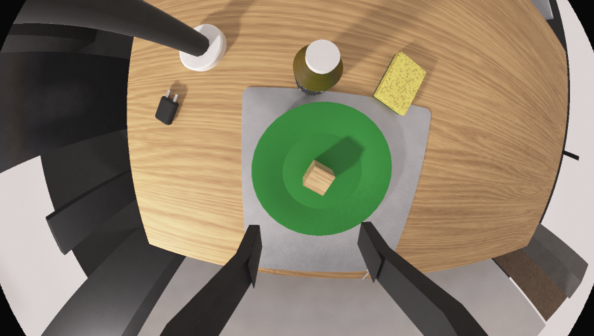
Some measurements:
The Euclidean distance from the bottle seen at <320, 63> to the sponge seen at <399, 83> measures 21 centimeters.
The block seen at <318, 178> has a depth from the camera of 32 centimeters.
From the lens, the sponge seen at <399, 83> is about 28 centimeters away.
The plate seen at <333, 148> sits 34 centimeters from the camera.
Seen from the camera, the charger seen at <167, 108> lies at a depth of 31 centimeters.
